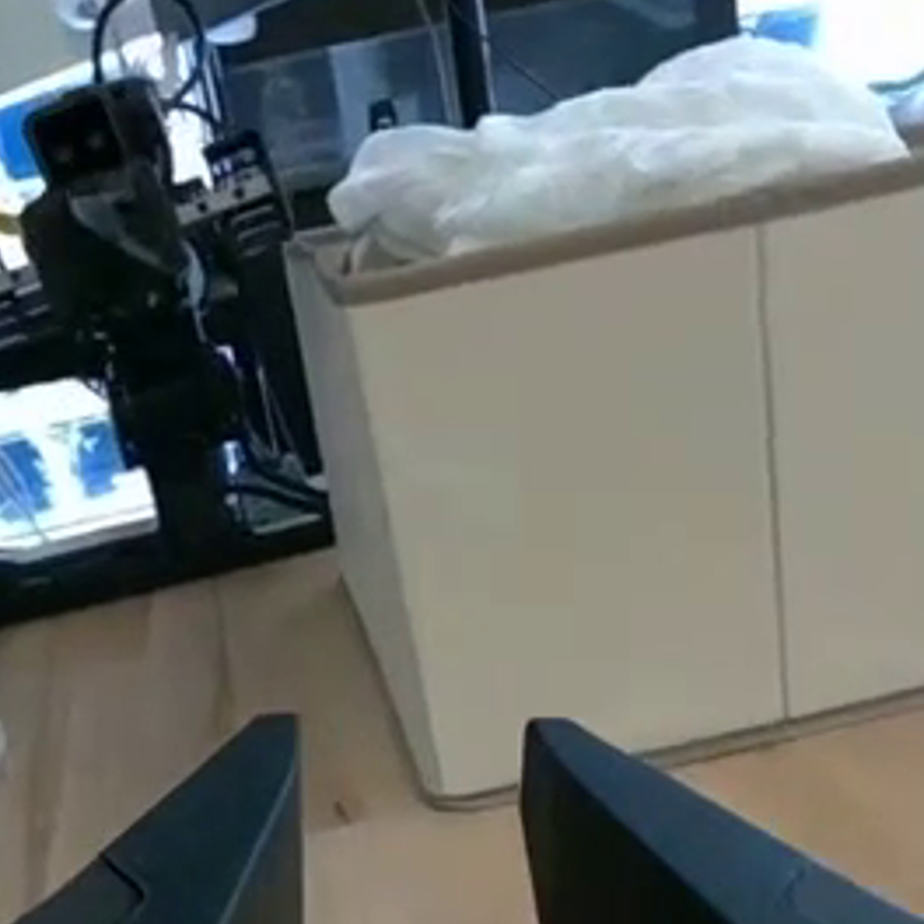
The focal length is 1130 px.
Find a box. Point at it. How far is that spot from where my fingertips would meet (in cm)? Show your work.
Where the fingertips would meet: pixel (423, 763), depth ~ 10.9 cm
Box: pixel (726, 435), depth ~ 43.0 cm
Ahead = object depth - fingertip depth = 43.0 - 10.9 = 32.1 cm
Right of the fingertips ~ 14.7 cm
Down from the fingertips ~ -7.0 cm
Total distance = sqrt(ahead**2 + right**2 + down**2) = sqrt(32.1**2 + 14.7**2 + (-7.0)**2) = 36.0 cm
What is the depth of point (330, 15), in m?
1.23
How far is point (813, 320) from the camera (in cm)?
41.7
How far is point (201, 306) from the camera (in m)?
0.70
